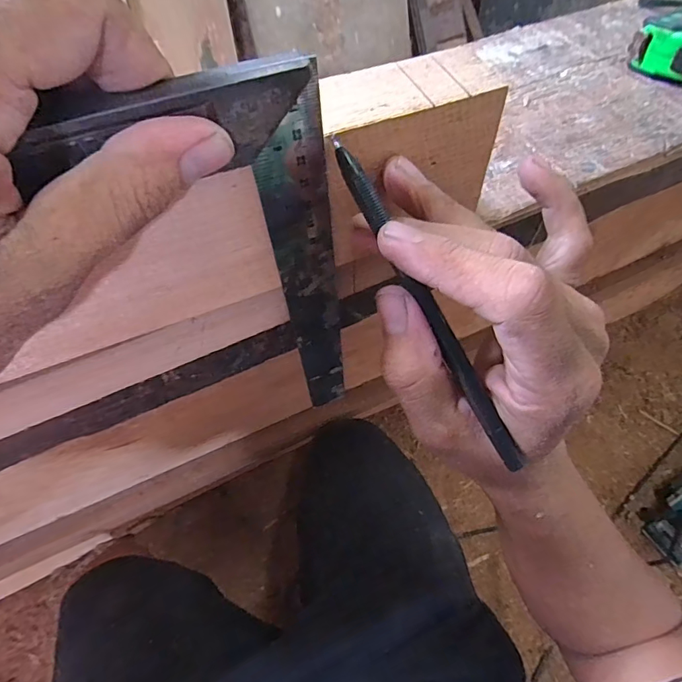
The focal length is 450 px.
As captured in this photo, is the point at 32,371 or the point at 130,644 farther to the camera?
the point at 130,644

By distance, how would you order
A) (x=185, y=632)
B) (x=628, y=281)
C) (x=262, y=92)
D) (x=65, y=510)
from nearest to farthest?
(x=262, y=92) → (x=185, y=632) → (x=65, y=510) → (x=628, y=281)

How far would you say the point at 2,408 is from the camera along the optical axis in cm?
20.1

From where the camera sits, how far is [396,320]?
6.48 inches

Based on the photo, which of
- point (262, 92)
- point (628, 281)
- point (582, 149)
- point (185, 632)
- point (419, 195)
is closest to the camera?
point (262, 92)

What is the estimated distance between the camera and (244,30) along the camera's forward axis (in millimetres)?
817

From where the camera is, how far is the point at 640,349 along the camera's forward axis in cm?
99.2

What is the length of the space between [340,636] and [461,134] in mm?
486

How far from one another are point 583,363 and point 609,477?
2.949 feet

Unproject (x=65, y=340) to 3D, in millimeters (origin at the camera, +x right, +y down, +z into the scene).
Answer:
(-111, 0, 190)

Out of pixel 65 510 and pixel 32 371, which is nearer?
pixel 32 371

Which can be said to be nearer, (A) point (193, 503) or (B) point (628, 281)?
(A) point (193, 503)

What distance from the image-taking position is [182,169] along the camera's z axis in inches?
5.17

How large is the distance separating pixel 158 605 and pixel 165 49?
2.505ft

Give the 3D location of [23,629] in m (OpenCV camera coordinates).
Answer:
(-0.490, 0.449, 0.737)

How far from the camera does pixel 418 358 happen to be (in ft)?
0.536

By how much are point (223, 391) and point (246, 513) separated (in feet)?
1.086

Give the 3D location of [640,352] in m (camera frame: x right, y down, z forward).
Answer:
(0.687, 0.027, 0.990)

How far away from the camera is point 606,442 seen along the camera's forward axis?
0.897 metres

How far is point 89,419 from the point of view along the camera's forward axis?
25.3 cm

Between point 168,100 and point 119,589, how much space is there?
0.607 metres

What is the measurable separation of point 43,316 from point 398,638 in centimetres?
47.7

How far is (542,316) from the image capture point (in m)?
0.134
